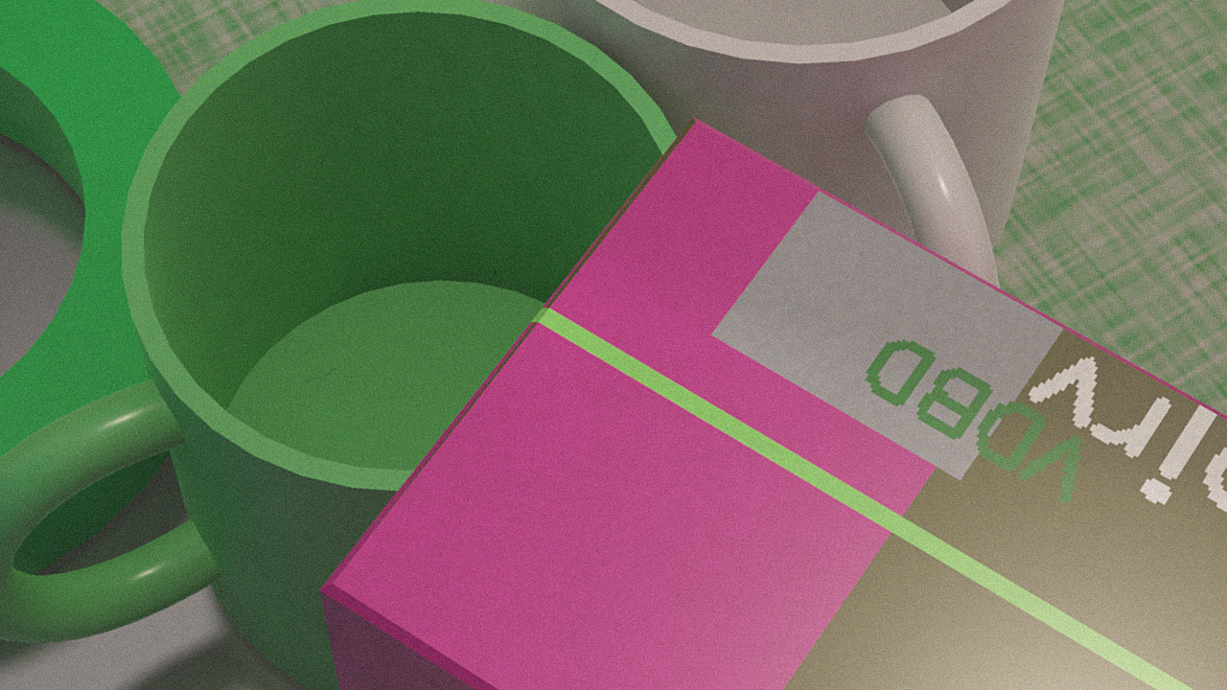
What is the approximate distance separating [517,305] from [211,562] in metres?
0.07

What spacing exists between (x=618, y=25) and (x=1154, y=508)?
174 mm

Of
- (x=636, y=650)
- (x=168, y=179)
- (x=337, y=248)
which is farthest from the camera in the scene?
(x=337, y=248)

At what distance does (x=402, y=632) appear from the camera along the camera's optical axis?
0.22 meters

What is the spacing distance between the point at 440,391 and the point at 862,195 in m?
0.08

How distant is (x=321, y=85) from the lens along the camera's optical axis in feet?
1.33

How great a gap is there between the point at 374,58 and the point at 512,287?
0.218 feet

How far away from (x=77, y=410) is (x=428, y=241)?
0.09 meters

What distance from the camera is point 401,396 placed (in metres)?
0.45

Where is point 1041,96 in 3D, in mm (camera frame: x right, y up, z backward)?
(74, 43, -484)

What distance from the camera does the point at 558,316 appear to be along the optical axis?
23.8 cm

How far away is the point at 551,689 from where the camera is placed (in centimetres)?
22.2

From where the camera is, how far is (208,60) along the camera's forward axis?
486 millimetres

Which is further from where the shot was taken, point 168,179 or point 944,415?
point 168,179

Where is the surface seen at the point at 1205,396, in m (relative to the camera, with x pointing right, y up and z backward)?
(0.097, -0.008, -0.456)

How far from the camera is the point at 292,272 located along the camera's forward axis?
1.450 feet

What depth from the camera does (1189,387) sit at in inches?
17.99

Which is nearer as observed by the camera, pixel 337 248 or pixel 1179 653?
pixel 1179 653

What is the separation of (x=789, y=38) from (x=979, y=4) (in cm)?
10.0

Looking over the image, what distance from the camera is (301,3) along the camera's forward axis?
19.37 inches

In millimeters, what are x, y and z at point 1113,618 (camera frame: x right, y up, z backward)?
(40, -22, -225)

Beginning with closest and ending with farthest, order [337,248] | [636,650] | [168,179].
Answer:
[636,650], [168,179], [337,248]
